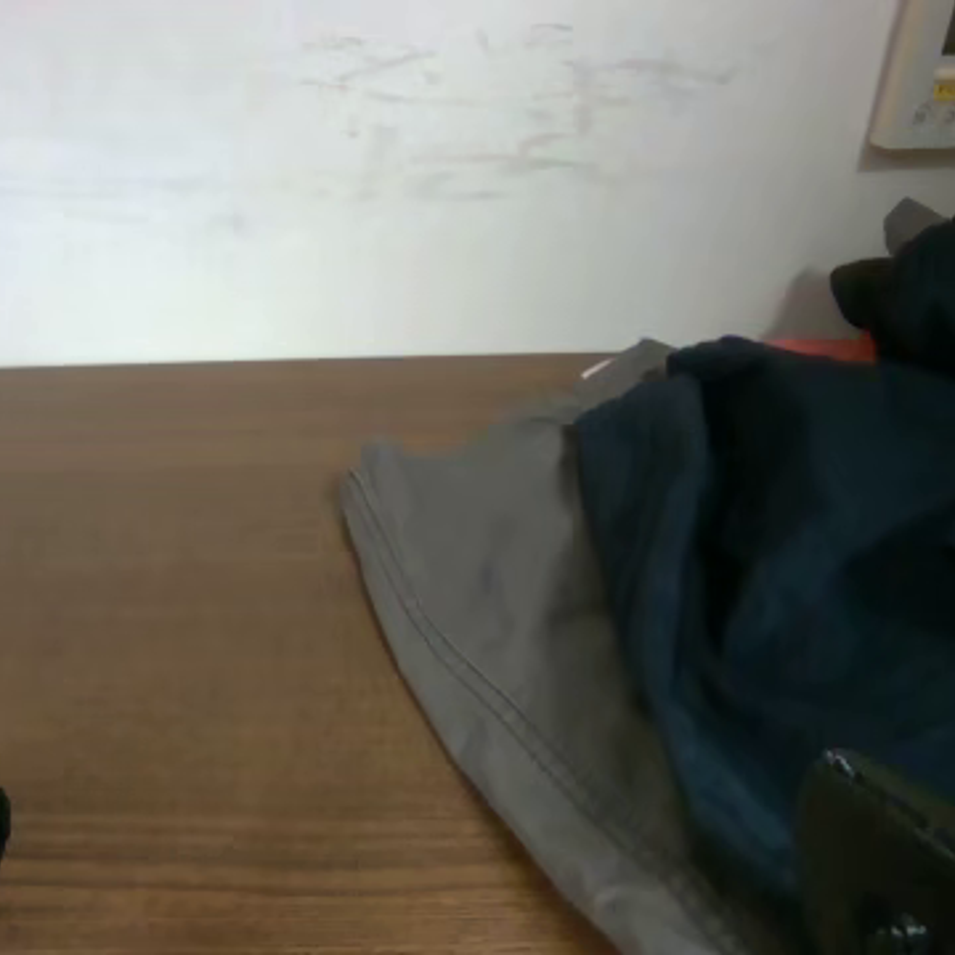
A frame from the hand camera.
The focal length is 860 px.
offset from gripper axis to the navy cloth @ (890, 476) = 8.2 inches right, then 3.2 inches down
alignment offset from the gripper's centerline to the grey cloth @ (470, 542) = 1.3 inches right, then 5.0 inches down
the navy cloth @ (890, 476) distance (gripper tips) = 13.6 inches
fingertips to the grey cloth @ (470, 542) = 12.5 inches
